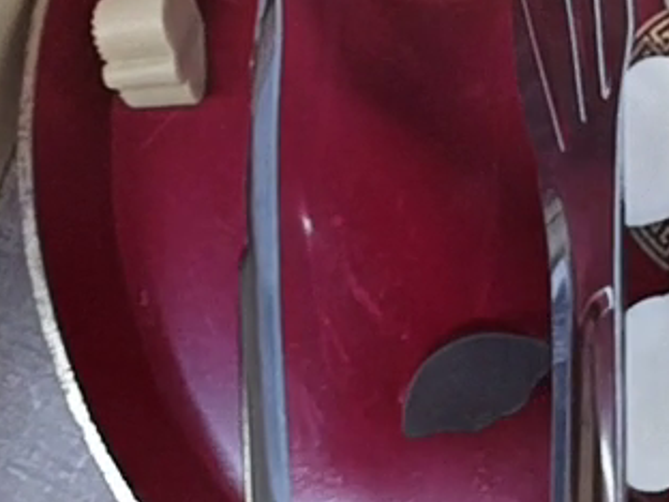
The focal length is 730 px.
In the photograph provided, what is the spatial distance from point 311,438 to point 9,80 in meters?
0.100

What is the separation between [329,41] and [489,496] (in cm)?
10.5

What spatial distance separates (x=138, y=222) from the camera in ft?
0.496

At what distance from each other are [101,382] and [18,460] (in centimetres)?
4.6

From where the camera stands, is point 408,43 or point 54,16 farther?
point 408,43

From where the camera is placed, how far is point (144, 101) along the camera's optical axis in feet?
0.472

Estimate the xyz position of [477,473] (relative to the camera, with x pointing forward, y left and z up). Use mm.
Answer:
(153, -31, -49)

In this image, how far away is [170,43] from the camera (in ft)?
0.424

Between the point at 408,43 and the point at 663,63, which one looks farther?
the point at 408,43

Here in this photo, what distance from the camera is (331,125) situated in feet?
0.495

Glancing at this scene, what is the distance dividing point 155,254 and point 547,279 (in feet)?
0.273

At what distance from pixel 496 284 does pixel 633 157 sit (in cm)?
4.0

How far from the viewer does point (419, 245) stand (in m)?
0.151

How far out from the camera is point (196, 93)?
0.143m

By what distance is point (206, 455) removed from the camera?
151mm

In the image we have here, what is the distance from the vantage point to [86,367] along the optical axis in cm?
13.4

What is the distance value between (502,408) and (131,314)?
0.079m

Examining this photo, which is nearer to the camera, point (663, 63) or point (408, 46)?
point (663, 63)

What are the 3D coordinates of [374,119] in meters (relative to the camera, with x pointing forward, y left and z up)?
(0.151, -0.008, 0.028)

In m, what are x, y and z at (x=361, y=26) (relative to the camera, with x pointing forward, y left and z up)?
(0.150, -0.005, 0.047)

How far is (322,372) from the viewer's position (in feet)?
0.501
